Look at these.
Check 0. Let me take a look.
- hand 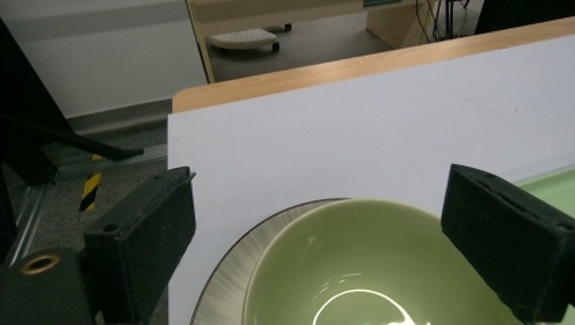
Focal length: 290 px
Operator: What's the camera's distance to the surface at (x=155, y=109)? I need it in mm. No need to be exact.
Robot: Approximately 1299 mm.
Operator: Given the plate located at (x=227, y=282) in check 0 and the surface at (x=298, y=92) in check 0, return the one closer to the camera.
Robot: The plate located at (x=227, y=282) in check 0.
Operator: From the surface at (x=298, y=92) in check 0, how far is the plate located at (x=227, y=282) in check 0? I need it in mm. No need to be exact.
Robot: Approximately 257 mm.
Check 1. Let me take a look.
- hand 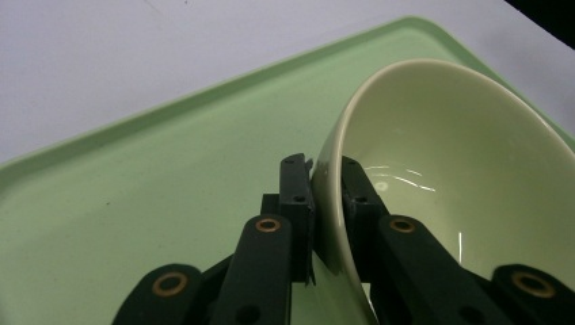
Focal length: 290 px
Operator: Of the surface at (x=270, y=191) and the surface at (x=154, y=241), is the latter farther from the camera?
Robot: Nope.
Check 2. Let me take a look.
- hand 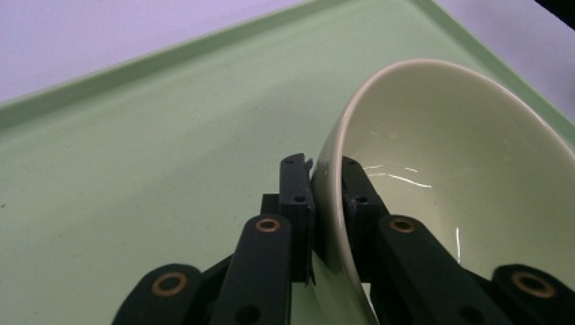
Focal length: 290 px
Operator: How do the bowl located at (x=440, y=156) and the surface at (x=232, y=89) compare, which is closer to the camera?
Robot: The bowl located at (x=440, y=156).
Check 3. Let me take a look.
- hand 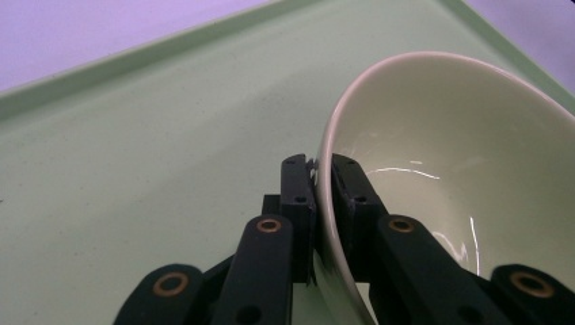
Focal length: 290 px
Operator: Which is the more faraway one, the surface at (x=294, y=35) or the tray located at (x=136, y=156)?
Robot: The surface at (x=294, y=35).
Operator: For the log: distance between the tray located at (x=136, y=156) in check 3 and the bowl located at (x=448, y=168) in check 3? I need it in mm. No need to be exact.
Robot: Approximately 146 mm.
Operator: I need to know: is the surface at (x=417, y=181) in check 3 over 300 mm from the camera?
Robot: Nope.
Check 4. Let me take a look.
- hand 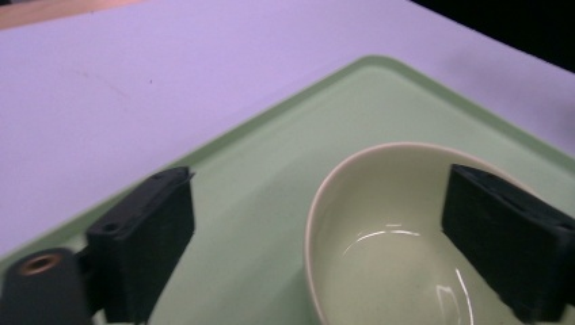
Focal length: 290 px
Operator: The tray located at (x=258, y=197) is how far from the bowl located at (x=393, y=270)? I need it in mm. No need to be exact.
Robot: Approximately 92 mm.
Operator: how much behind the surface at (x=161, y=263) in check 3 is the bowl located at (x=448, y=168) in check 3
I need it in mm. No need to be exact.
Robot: Approximately 35 mm.
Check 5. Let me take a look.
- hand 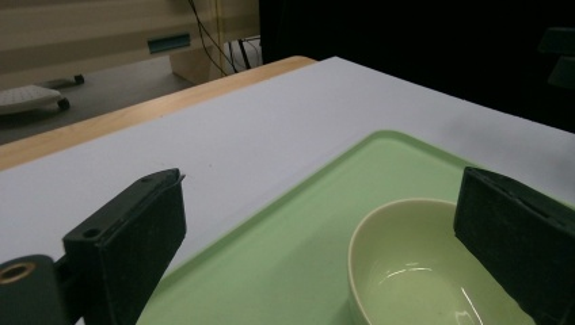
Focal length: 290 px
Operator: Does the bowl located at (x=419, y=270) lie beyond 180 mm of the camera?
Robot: Yep.
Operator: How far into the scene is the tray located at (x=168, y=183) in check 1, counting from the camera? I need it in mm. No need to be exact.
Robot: Approximately 153 mm.
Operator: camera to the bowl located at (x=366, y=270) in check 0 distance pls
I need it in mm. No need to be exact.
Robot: Approximately 185 mm.
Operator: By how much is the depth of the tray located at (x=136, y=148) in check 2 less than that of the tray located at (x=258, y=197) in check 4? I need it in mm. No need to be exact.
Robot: 54 mm.
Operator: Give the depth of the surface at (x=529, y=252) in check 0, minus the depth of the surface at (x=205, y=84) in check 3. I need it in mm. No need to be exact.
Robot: -85 mm.
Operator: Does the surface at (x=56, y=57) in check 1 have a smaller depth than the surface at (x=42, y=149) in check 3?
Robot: Nope.
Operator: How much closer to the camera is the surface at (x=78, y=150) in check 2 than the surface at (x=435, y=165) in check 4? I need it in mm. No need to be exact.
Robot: 24 mm.
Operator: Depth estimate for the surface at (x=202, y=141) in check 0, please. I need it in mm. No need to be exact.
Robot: Approximately 313 mm.
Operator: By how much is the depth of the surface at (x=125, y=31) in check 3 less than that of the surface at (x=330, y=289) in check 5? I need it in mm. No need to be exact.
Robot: 59 mm.
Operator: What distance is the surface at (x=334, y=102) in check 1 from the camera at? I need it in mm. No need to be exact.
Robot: Approximately 213 mm.
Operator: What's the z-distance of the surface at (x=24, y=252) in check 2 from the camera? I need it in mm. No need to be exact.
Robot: Approximately 106 mm.
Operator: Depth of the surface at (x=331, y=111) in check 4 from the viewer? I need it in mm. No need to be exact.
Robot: Approximately 252 mm.
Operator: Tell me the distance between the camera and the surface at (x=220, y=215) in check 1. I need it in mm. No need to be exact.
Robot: Approximately 151 mm.
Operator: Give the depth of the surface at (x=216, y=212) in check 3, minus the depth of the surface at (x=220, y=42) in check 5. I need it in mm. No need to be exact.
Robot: -1362 mm.
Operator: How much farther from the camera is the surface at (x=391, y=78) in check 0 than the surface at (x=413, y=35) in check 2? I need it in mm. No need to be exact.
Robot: 147 mm.
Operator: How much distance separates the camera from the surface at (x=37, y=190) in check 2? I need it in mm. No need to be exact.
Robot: Approximately 116 mm.
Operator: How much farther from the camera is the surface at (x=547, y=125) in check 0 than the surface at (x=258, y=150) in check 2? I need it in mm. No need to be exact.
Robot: 158 mm.
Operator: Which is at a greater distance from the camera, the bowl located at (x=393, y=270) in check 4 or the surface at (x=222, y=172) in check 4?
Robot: The surface at (x=222, y=172) in check 4.
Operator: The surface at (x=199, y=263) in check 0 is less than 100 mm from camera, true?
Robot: Nope.
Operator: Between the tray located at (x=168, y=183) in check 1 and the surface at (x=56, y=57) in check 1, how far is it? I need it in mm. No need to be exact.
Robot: Approximately 109 mm.
